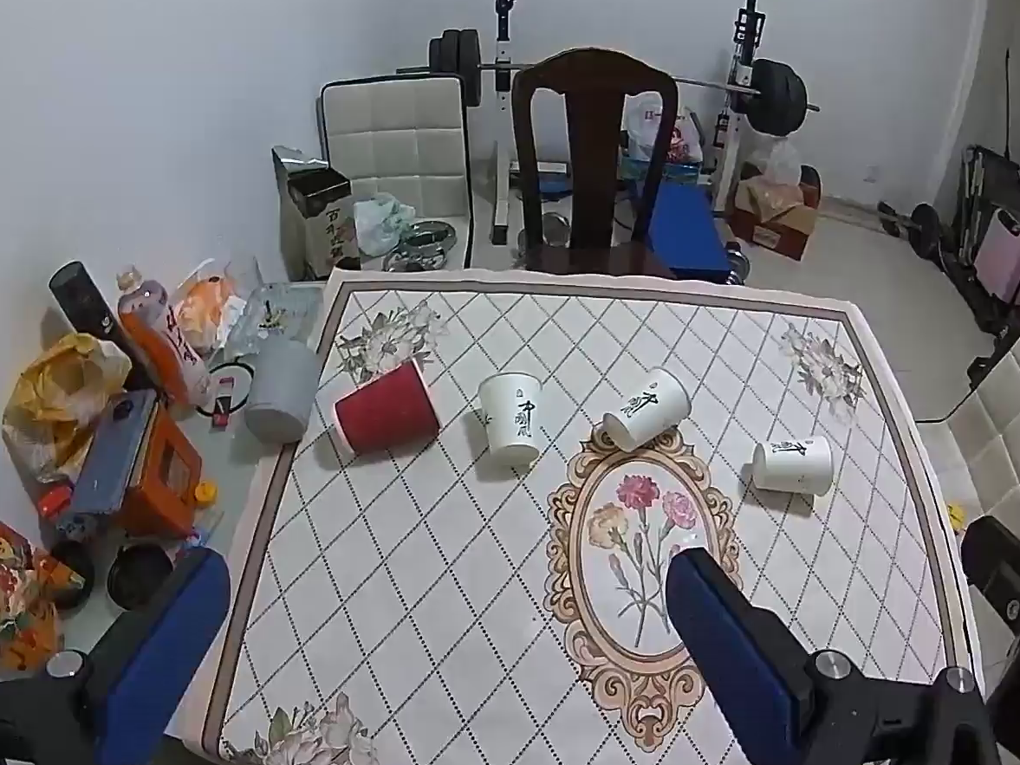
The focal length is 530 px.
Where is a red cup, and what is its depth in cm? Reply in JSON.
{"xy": [386, 408], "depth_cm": 58.2}
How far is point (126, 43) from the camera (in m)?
0.56
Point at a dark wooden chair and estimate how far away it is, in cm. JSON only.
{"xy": [591, 155], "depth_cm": 122.4}
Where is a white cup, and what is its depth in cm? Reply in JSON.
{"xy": [512, 415], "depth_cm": 57.6}
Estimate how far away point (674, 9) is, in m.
1.67
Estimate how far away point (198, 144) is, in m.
0.81
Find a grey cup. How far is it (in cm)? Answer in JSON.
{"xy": [280, 392], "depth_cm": 60.7}
